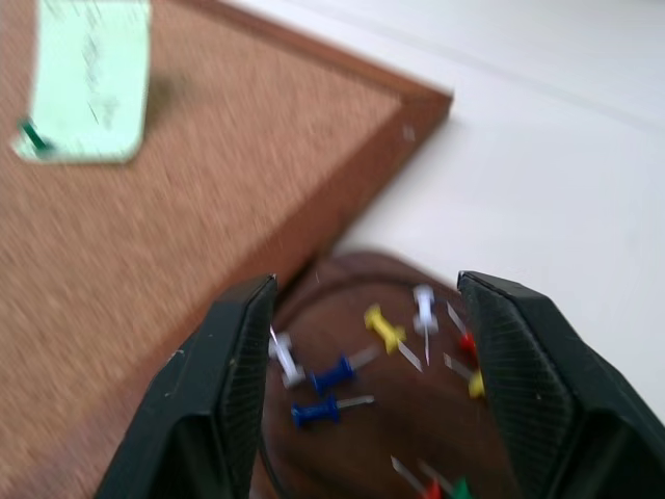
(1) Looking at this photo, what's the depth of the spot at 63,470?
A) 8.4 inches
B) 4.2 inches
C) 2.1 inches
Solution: B
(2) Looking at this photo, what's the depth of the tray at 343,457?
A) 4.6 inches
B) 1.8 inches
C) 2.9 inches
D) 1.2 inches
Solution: A
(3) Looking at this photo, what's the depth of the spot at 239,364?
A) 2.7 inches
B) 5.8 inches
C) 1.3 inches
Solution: A
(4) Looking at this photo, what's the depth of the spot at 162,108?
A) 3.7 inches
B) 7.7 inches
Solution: B
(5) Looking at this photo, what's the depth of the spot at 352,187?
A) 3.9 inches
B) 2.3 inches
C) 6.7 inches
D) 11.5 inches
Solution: C
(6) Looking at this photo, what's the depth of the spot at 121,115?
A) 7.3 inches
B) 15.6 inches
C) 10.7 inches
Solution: A
